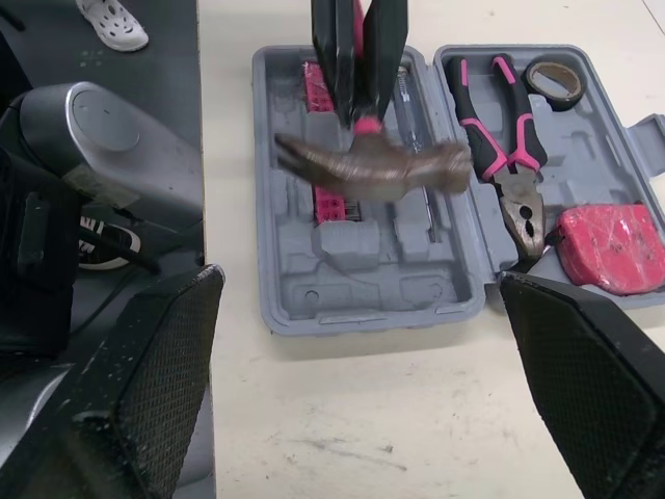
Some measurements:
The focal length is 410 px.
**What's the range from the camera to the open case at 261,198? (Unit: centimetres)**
23.6

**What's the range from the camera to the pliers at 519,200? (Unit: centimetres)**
24.6

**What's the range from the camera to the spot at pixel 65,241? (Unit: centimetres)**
29.6

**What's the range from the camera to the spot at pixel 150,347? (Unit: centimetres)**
6.3

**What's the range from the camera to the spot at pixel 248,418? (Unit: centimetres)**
20.4

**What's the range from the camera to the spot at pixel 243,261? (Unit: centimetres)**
23.6

